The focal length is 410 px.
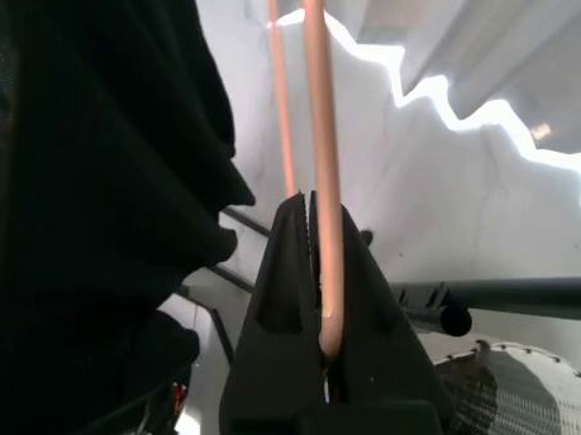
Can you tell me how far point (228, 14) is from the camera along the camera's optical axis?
3.678 feet

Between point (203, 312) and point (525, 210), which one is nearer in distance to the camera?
point (203, 312)

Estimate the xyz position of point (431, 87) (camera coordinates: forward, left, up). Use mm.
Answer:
(1093, -370, 343)

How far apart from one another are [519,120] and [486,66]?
223mm

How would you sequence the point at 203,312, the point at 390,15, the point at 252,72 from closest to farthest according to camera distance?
the point at 203,312 → the point at 390,15 → the point at 252,72

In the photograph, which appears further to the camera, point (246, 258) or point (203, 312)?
point (246, 258)

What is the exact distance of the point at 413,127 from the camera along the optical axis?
1.104 m

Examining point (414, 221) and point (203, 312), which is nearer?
point (203, 312)

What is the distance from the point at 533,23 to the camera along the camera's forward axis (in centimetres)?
78.5

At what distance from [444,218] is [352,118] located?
357mm

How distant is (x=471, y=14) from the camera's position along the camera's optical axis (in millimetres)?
833

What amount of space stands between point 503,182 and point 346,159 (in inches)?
16.66

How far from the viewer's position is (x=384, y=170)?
108.7 cm

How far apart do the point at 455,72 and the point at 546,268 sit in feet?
1.818

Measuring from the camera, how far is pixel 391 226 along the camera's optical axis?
1.069m

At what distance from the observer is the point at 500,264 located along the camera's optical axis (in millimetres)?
1071

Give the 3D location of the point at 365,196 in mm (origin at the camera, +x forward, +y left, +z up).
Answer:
(1076, -193, 55)

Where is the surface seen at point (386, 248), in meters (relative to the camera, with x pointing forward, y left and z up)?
(1.062, -0.246, -0.079)

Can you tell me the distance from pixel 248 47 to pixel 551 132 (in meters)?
0.812

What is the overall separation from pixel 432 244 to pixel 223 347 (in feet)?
1.967

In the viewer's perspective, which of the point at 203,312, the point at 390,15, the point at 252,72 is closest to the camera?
the point at 203,312

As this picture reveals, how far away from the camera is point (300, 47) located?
110.4cm

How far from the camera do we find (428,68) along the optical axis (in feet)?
3.334
